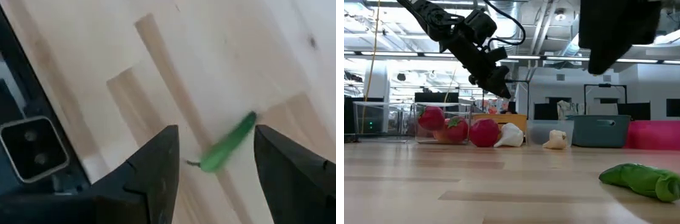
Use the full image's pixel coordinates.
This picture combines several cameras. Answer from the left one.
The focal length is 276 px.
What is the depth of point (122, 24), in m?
0.203
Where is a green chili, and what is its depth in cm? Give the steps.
Pixel: (225, 145)
Endpoints: (198, 167), (254, 125)
Size in the image = √((254 - 198)² + (167 - 125)²) = 70 px
Real size ≈ 4.9 cm
Depth = focal length · real size / size in the image = 276 · 4.9 / 70 = 19.3 cm
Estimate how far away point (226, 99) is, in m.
0.188
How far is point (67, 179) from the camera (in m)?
0.223
